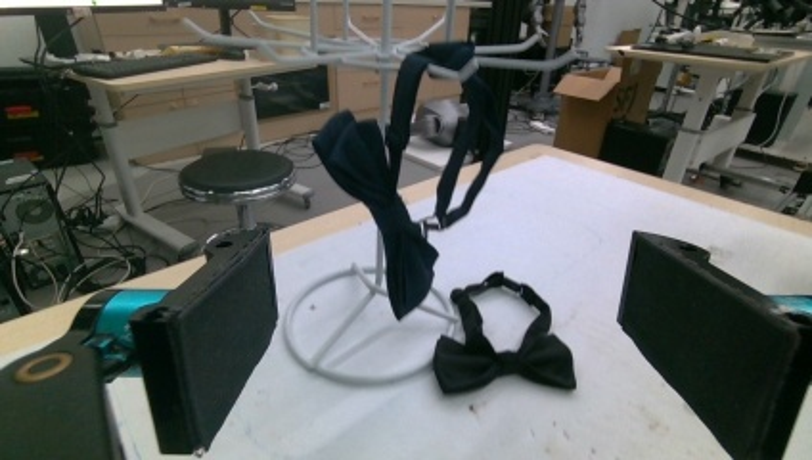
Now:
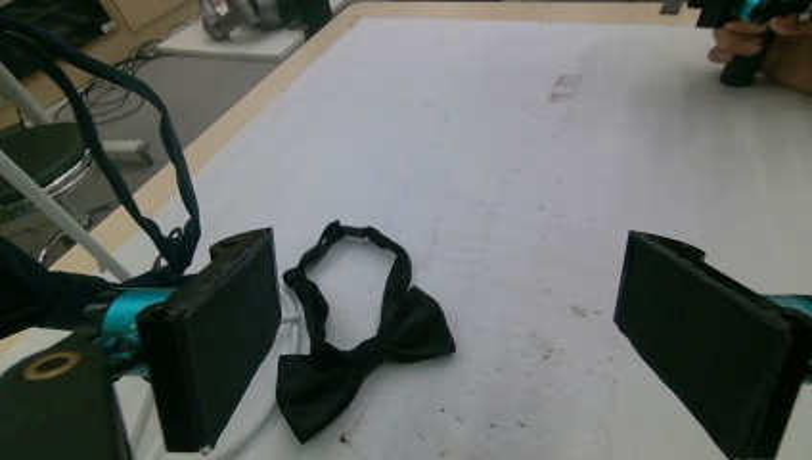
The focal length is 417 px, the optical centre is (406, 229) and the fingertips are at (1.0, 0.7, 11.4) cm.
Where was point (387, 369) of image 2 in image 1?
[516, 379]
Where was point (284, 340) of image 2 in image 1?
[441, 329]
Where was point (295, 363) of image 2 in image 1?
[450, 344]
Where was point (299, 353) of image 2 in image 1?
[454, 340]
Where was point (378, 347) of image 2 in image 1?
[517, 358]
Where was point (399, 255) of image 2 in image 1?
[542, 313]
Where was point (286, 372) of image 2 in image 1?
[443, 346]
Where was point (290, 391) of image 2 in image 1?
[443, 359]
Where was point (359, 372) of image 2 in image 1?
[497, 368]
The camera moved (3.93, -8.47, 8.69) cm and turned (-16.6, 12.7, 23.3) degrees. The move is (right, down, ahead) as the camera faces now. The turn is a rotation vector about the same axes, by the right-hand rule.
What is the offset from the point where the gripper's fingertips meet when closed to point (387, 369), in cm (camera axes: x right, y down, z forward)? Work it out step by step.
Match in image 1: (516, 379)
Lens distortion: small
Without the rotation = (516, 379) rotated by (16.6, -12.7, -23.3) degrees = (443, 219)
Disparity in y = 219 − 369 = -150 px
Pixels from centre = 219 − 229 = -10 px
Depth = (focal length × move down − pixels from centre × move ahead) ÷ disparity = (417 × (-8.47) − (-10) × 8.69) ÷ (-150) = (-3531.99 − (-86.9)) ÷ (-150) = -3445.09 ÷ (-150) = 23.0 cm
Right of the camera = (x − centre x) × depth ÷ focal length = (387 − 406) × 23.0 ÷ 417 = -1.0 cm
Down from the camera = (y − centre y) × depth ÷ focal length = (369 − 229) × 23.0 ÷ 417 = 7.7 cm
Offset = (right, down, depth) − fingertips = (-1.0, 7.7, 23.0) − (1.0, 0.7, 11.4) = (-2.0, 7.0, 11.6) cm
Is that point where the fingertips would close? no
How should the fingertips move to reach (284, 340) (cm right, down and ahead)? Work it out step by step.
Match in image 1: (441, 329)
Lens distortion: small
Without the rotation = (441, 329) rotated by (16.6, -12.7, -23.3) degrees = (362, 206)
Disparity in y = 206 − 340 = -134 px
Pixels from centre = 206 − 229 = -23 px
Depth = (focal length × move down − pixels from centre × move ahead) ÷ disparity = (417 × (-8.47) − (-23) × 8.69) ÷ (-134) = (-3531.99 − (-199.87)) ÷ (-134) = -3332.12 ÷ (-134) = 24.9 cm
Right of the camera = (x − centre x) × depth ÷ focal length = (284 − 406) × 24.9 ÷ 417 = -7.3 cm
Down from the camera = (y − centre y) × depth ÷ focal length = (340 − 229) × 24.9 ÷ 417 = 6.6 cm
Offset = (right, down, depth) − fingertips = (-7.3, 6.6, 24.9) − (1.0, 0.7, 11.4) = (-8.3, 5.9, 13.5) cm
Is that point where the fingertips would close? no
